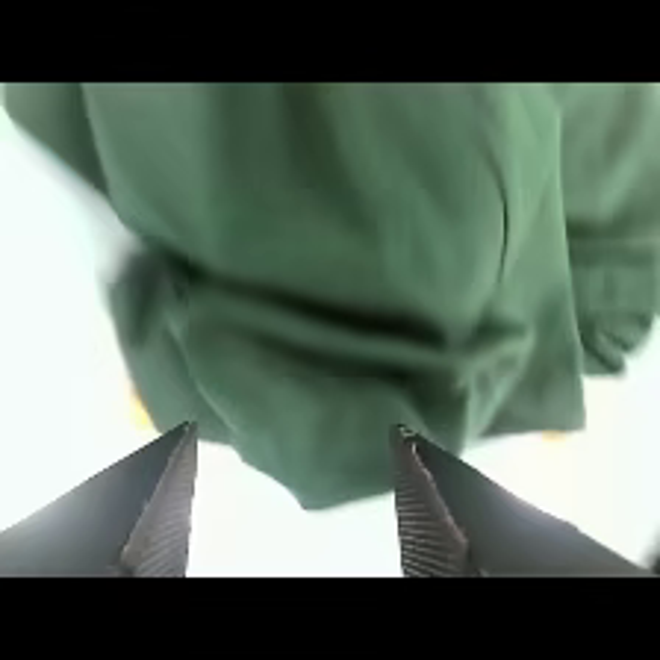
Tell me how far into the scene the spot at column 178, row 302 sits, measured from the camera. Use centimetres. 24 cm
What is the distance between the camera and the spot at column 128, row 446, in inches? 10 in
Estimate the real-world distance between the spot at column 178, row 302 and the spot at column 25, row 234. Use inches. 2 in
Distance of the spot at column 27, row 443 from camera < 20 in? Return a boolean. true
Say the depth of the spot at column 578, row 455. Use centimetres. 52 cm
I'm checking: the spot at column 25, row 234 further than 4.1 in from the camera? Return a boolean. true
